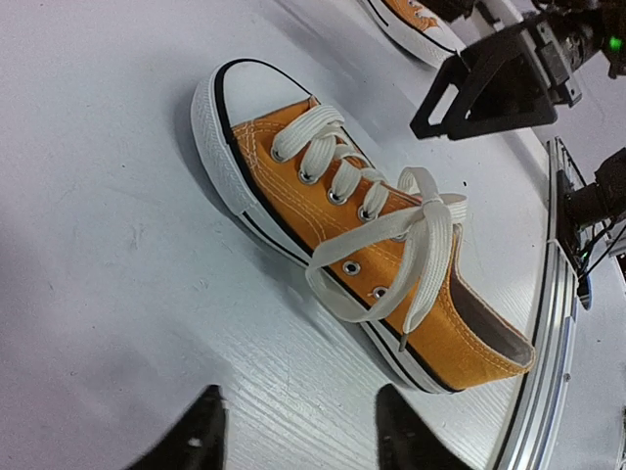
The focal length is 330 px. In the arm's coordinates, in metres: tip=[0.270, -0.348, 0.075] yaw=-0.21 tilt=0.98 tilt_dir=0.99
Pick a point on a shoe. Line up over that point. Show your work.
Shoe: at (375, 286)
Going straight down, the gripper lands at: (239, 388)
Error right in the image ≈ 0.051 m
Error up in the image ≈ 0.049 m
Image right, in the arm's axes = (cos(yaw), sin(yaw)) = (cos(-0.21), sin(-0.21)) = (0.978, -0.208)
Image up, in the arm's axes = (-sin(yaw), cos(yaw)) = (0.208, 0.978)
Move = error right × image right + error up × image up = 0.051 × (0.978, -0.208) + 0.049 × (0.208, 0.978) = (0.060, 0.037) m
New position = tip + move = (0.270, -0.348) + (0.060, 0.037) = (0.330, -0.311) m
Length of the move = √(0.060² + 0.037²) = 0.070 m
Already lined up (within 0.02 m)? 0.070 ≥ 0.02, so no
